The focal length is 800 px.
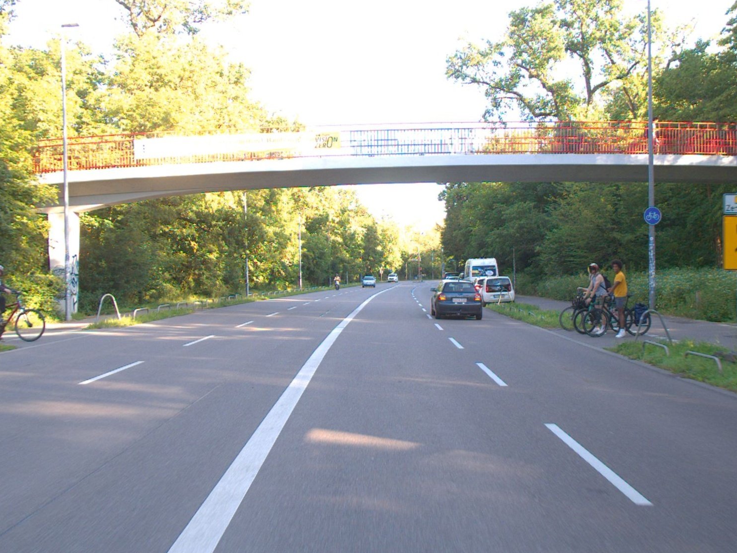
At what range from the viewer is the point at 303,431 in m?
8.00

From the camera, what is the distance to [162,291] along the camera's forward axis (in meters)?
42.0

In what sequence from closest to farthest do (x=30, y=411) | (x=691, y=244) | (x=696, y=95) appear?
(x=30, y=411)
(x=696, y=95)
(x=691, y=244)

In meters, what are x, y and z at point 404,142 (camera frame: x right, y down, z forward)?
(1.43, -5.03, 31.75)

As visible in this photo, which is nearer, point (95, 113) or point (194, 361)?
point (194, 361)

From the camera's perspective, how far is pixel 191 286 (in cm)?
5414

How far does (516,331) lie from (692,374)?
9934mm

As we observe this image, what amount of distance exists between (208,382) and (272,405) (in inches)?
87.7

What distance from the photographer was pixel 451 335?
68.8 feet

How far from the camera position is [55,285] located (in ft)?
91.4

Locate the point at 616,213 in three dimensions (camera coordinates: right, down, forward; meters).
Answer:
(13.24, -3.22, 42.64)

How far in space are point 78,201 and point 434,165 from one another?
14334 millimetres

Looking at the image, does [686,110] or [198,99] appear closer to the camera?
[686,110]

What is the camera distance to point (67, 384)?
36.9ft

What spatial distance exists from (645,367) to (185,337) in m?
10.7

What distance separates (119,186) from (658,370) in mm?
24067

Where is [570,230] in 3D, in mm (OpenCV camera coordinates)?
(10845, -2384, 42926)

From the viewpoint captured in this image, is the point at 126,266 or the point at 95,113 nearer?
the point at 126,266

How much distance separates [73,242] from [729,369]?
88.2 feet

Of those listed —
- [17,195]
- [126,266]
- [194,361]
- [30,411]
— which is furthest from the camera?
[126,266]

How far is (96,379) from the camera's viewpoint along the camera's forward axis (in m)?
11.8

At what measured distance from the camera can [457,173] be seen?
32.5m

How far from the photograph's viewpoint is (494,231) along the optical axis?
52.0 metres
